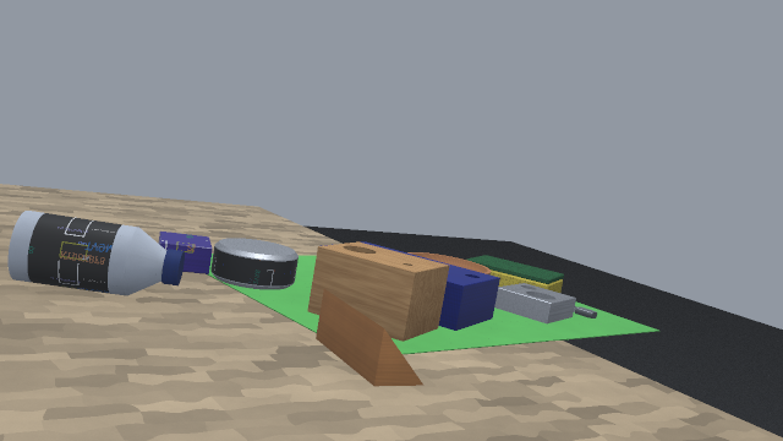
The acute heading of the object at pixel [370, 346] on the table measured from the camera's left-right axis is 61 degrees.
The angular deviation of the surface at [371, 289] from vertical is 0 degrees.
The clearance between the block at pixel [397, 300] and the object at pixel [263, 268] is 0.06 metres.
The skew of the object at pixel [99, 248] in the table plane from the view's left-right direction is 6 degrees.
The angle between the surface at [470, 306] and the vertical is 0 degrees.
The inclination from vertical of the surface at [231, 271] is 0 degrees.
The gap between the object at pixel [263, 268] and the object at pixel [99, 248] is 0.08 metres.
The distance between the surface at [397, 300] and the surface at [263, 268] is 0.16 metres.
